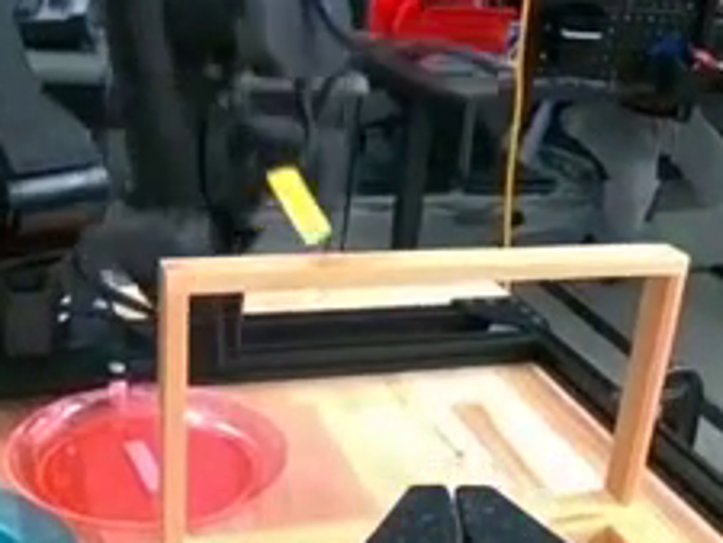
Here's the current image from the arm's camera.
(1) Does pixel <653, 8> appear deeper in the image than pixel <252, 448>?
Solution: yes
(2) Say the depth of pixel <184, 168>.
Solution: around 50.8 cm
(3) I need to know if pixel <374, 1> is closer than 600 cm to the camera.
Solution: yes
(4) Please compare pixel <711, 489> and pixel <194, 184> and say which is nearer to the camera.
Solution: pixel <194, 184>
